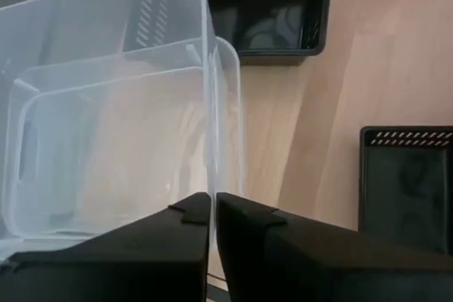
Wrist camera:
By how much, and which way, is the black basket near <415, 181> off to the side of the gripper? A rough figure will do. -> I'd say 25 cm to the right.
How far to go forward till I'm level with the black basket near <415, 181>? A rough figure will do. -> Roughly 20 cm ahead of the tips.
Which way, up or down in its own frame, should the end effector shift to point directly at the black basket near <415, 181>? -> It's down in the gripper's frame.
